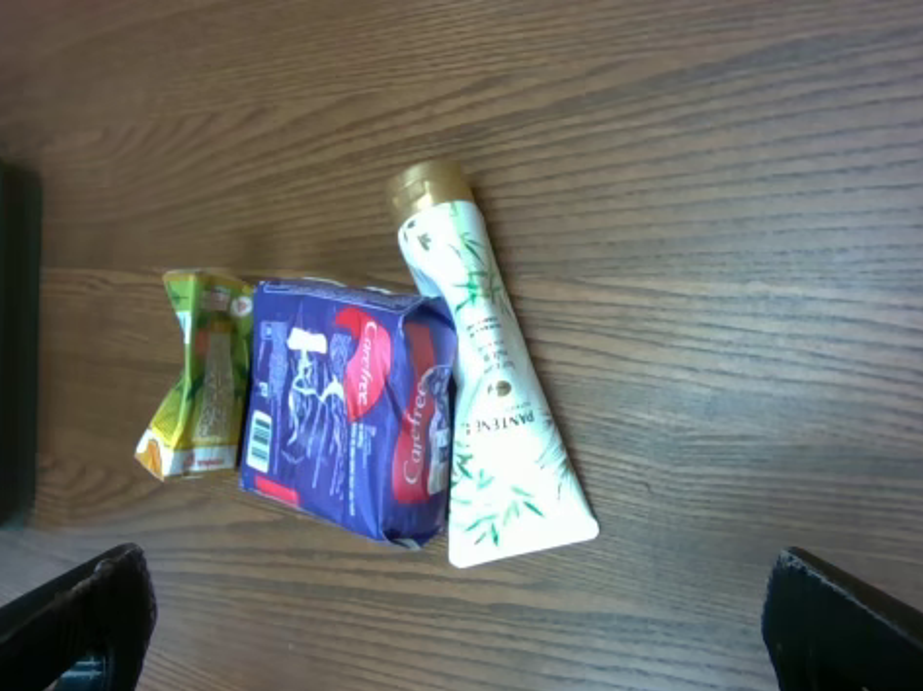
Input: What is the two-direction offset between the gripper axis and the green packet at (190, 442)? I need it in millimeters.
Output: It's 168 mm to the left and 147 mm down in the gripper's frame.
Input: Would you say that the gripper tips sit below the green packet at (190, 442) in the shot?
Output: Yes.
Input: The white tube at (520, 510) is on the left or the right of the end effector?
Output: Right, that's it.
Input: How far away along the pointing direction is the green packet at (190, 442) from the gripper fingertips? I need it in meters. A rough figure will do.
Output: Something like 0.26 m.
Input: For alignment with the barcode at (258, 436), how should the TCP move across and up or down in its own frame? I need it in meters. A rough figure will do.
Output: To center the barcode at (258, 436) on the tool axis, the gripper moves 0.11 m to the left and 0.12 m down.
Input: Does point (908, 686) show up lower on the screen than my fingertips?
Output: Yes.
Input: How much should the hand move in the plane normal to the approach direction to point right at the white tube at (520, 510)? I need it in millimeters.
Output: To line the gripper up with the white tube at (520, 510) in its own frame, it should move 31 mm to the right and 131 mm down.
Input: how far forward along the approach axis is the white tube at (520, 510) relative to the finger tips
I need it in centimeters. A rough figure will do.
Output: 18 cm more.
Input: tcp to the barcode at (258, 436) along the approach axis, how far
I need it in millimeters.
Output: 234 mm ahead.
